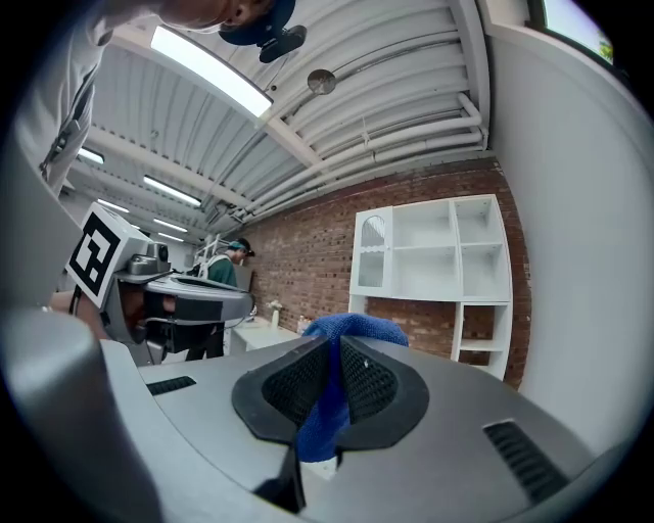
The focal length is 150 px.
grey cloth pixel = Not found
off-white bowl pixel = No off-white bowl visible
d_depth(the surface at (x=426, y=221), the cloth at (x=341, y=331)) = 98.2 centimetres
